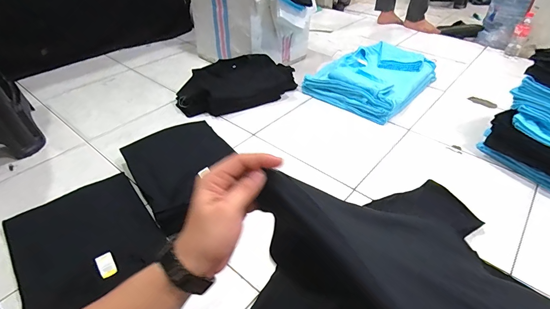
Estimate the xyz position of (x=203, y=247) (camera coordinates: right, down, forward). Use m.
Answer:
(-0.065, 0.084, 0.288)

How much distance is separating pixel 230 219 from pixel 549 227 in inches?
37.85

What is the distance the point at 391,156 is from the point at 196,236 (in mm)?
899

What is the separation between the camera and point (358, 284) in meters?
0.565

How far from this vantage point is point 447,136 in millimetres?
1176

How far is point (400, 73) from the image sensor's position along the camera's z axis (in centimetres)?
146.5

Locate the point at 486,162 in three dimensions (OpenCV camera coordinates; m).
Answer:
(0.699, 0.027, 1.049)

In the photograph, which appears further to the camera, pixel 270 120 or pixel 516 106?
pixel 270 120

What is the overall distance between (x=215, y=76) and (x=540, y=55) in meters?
1.113

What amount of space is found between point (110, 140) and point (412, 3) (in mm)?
2166

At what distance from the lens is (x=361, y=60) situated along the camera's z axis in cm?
151.7

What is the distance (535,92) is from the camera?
93.7 cm

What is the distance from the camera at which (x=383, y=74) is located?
1.428 m

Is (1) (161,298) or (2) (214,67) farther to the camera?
(2) (214,67)

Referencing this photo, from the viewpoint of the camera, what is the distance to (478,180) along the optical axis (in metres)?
0.972

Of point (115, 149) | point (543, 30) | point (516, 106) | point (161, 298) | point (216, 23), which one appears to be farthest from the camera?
point (543, 30)

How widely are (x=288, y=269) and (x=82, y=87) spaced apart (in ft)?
4.707

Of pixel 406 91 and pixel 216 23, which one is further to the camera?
pixel 216 23

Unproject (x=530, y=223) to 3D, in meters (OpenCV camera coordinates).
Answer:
(0.687, 0.187, 0.853)

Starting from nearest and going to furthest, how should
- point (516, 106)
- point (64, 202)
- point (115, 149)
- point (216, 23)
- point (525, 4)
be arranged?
point (64, 202)
point (516, 106)
point (115, 149)
point (216, 23)
point (525, 4)

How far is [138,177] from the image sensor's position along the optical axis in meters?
0.967

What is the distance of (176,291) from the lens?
0.298 m
